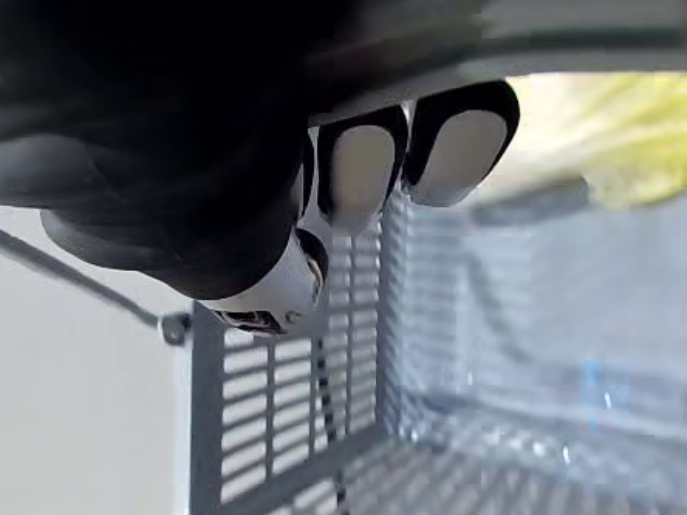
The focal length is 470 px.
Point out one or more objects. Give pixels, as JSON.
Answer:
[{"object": "thin rod", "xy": [53, 260]}]

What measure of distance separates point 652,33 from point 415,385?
30.5cm

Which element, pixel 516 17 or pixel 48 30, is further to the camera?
pixel 516 17

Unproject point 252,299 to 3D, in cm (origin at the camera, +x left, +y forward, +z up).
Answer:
(2.0, 9.9, -0.9)

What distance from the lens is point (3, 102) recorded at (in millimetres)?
43

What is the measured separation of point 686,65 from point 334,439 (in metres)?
0.297

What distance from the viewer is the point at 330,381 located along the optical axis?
32.8 cm

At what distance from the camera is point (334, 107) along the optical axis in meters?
0.078

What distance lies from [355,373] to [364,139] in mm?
272

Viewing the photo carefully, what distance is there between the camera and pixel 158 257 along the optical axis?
0.075 meters

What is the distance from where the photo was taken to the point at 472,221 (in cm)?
34.1

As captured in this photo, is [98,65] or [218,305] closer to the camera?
[98,65]

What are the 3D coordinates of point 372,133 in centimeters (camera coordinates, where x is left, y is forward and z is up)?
(-0.5, 9.5, 2.4)

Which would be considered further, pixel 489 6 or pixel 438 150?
pixel 438 150

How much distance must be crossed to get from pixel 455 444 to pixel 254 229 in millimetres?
295

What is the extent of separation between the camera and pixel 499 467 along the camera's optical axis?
30.7 cm

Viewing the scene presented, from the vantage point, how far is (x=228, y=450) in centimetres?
26.3

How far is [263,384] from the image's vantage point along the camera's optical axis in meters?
0.296
